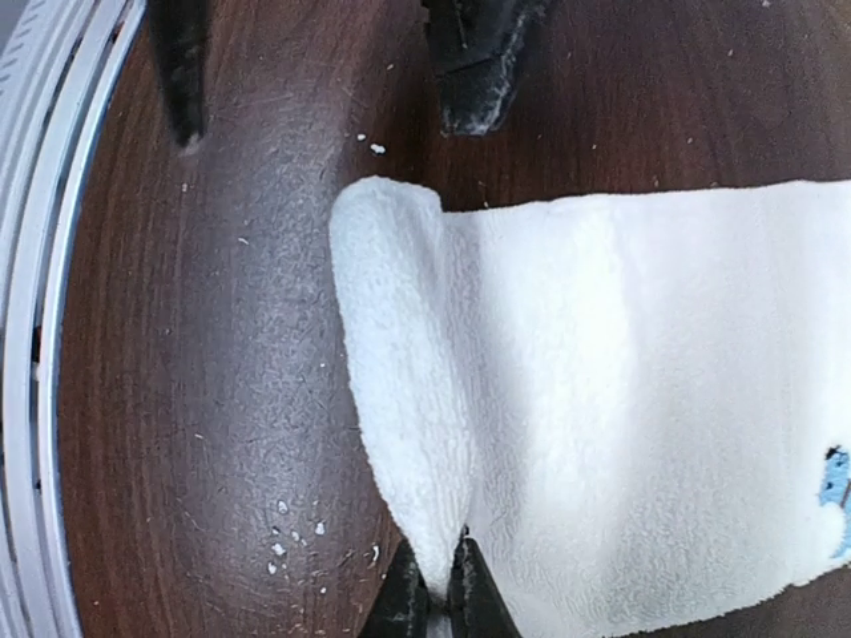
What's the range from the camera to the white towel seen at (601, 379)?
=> ~118 mm.
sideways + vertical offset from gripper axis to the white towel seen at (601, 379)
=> 45 mm to the right, 24 mm up.
